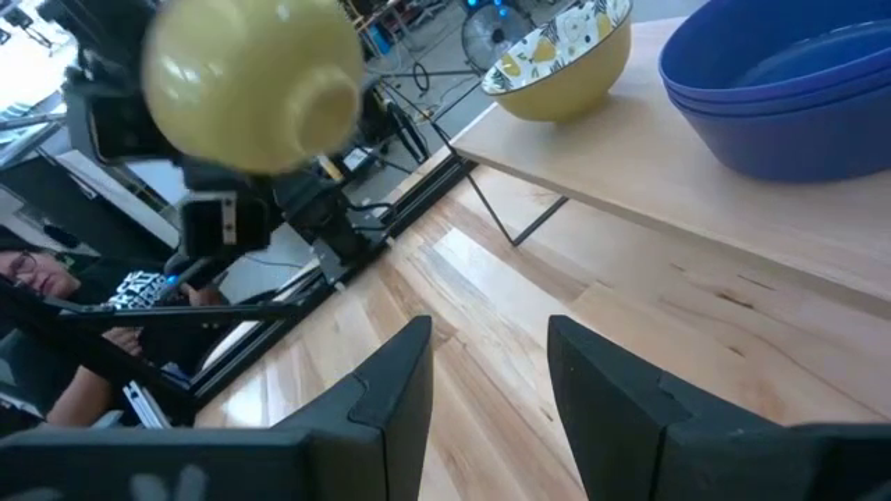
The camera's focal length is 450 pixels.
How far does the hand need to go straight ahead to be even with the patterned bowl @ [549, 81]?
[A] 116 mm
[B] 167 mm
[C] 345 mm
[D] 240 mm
D
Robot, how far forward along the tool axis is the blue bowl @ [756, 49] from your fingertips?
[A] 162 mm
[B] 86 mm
A
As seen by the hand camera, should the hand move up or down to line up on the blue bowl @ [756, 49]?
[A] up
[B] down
A
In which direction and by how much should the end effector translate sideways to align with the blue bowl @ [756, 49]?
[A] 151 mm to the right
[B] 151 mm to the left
A
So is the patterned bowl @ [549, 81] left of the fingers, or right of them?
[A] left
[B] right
B
